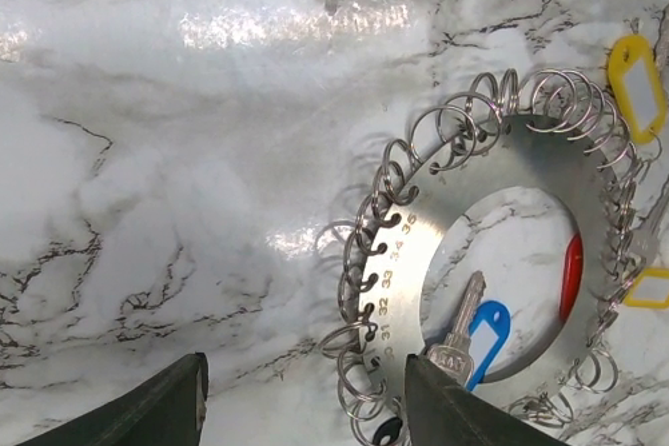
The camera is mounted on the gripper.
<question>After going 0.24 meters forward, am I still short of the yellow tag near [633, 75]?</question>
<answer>No.</answer>
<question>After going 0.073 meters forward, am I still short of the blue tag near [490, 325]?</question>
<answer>No.</answer>
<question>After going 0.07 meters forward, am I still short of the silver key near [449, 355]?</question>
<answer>No.</answer>
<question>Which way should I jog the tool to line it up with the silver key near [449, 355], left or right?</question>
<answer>Right.</answer>
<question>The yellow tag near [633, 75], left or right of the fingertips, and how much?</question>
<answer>0.134 meters right.</answer>
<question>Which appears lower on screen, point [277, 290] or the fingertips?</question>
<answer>The fingertips.</answer>
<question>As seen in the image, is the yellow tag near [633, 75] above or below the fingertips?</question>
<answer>Above.</answer>
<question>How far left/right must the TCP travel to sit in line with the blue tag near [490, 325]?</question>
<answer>0.078 meters right.</answer>
